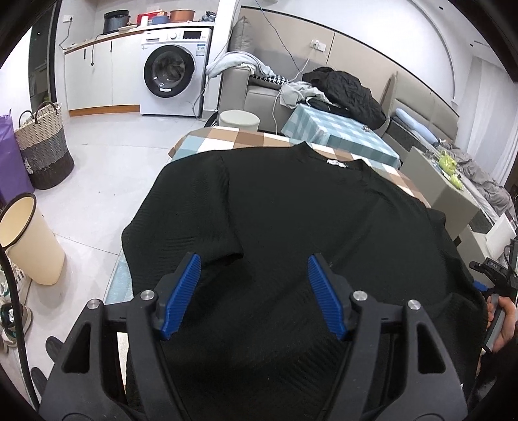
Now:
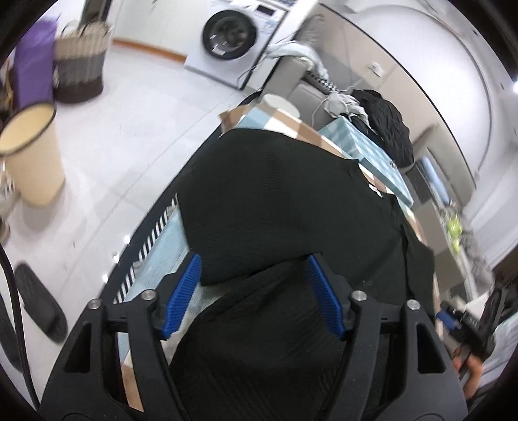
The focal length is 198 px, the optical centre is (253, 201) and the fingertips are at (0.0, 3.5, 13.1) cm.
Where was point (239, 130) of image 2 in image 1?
[172, 163]
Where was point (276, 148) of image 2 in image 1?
[207, 166]
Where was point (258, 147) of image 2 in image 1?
[189, 173]
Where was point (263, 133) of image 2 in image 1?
[195, 157]
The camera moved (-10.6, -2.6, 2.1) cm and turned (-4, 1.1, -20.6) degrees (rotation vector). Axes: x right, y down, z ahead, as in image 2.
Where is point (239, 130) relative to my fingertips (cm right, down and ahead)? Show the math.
Match in image 1: (172, 163)
Lens distortion: too large to triangulate
Depth ≈ 33.2 cm
Right of the camera ≈ -2.6 cm
Down from the camera ≈ -12.6 cm
Offset = (right, down, depth) - fingertips = (-2.6, -12.6, 33.2) - (0.0, 3.5, 13.1) = (-2.6, -16.1, 20.1) cm
Between the fingers? no
